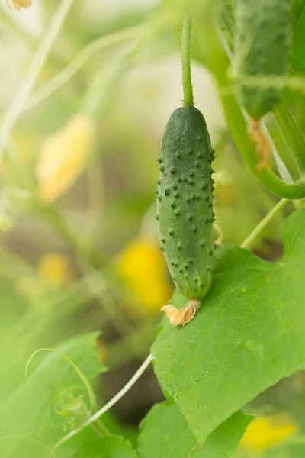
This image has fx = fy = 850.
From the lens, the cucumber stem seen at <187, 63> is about 36.0 cm away.
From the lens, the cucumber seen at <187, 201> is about 38.6 cm away.
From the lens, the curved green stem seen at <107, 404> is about 43.3 cm away.
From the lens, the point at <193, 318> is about 40.1 cm away.
